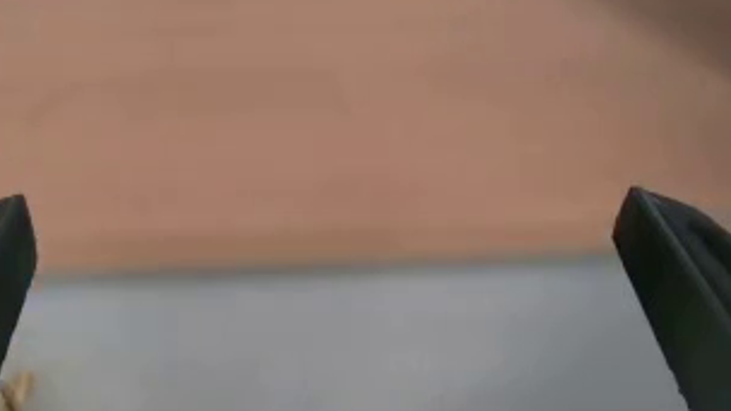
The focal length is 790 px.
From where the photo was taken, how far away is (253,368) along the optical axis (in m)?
0.342

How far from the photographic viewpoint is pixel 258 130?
33.3 cm

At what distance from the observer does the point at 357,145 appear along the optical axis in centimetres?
32.9

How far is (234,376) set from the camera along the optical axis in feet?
1.127

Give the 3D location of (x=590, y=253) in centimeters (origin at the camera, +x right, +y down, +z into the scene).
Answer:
(8.5, 1.9, 30.6)

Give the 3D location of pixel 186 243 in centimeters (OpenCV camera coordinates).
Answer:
(-6.5, 1.4, 27.6)

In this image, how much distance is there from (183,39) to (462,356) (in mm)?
212

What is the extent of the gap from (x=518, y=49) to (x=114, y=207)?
0.225 meters

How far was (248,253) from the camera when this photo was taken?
28.1 centimetres

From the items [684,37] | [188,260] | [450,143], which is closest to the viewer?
[188,260]

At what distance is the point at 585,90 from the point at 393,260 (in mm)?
144

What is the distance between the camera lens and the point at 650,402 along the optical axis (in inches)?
16.10

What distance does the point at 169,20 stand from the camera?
41.8 centimetres

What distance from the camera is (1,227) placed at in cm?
10.9

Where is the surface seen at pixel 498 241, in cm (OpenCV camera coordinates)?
(5.0, 1.4, 29.8)

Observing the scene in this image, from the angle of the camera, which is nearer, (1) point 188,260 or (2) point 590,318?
(1) point 188,260

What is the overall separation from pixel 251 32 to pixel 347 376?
0.185 m

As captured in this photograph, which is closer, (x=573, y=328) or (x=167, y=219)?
(x=167, y=219)

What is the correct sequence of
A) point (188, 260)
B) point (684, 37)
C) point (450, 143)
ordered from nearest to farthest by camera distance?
point (188, 260) → point (450, 143) → point (684, 37)

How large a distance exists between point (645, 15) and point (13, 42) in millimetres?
341

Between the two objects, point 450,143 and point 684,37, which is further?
point 684,37

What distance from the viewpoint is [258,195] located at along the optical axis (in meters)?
0.298

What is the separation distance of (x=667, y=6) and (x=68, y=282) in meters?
0.362
